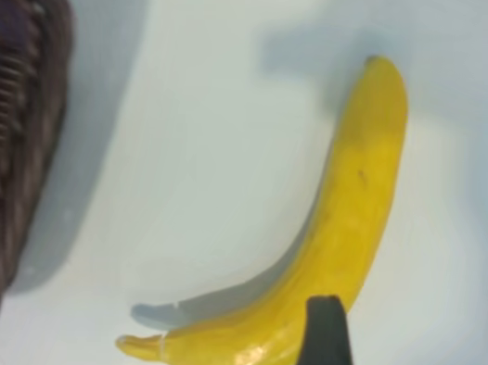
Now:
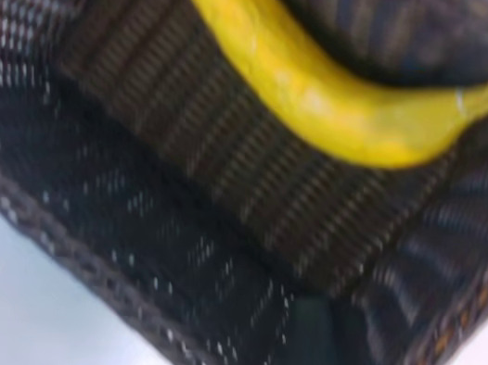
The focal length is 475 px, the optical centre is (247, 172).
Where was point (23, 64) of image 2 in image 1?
out of view
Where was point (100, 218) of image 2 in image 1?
out of view
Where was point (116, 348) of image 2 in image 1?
out of view
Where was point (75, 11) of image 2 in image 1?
out of view
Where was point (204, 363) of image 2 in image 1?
out of view
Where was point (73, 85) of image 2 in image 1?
out of view
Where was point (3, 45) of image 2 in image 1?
out of view
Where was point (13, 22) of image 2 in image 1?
out of view
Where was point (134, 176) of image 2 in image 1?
out of view
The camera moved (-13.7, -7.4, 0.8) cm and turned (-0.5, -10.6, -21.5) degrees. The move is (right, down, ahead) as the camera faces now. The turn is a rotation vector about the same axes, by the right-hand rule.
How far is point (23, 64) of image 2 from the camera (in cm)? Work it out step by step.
Match in image 1: out of view, so can't triangulate
Depth ≈ 31.8 cm
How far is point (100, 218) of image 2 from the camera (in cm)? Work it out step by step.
Match in image 1: out of view, so can't triangulate
Depth ≈ 25.5 cm
